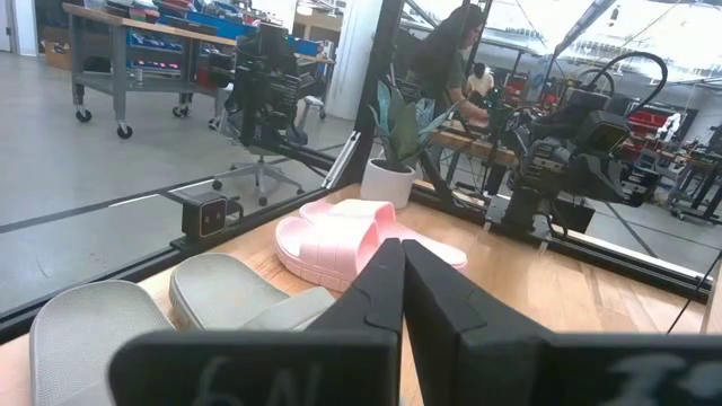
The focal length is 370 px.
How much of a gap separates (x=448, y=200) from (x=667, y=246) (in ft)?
13.035

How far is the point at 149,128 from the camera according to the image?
3.850 meters

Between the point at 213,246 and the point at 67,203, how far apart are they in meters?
2.228

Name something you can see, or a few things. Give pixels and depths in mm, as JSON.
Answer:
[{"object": "grey-green slides", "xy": [147, 316], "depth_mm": 282}]

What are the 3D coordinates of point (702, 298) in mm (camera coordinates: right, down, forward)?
(592, 165, 621)

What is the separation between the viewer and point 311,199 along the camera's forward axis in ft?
2.222

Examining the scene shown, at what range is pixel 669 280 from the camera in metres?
0.645

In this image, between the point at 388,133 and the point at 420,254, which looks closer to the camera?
the point at 420,254

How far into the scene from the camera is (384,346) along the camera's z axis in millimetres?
34

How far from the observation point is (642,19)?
3.567m

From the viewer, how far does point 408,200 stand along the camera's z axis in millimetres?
787

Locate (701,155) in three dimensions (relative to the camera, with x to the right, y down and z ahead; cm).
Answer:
(376.9, -51.8, 396.3)

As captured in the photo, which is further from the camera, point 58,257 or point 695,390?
point 58,257

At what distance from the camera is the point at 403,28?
73.3 cm

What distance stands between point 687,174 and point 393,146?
5.240 meters

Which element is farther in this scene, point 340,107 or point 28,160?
point 340,107

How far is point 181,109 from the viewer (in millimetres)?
4408

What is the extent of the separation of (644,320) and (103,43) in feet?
14.891
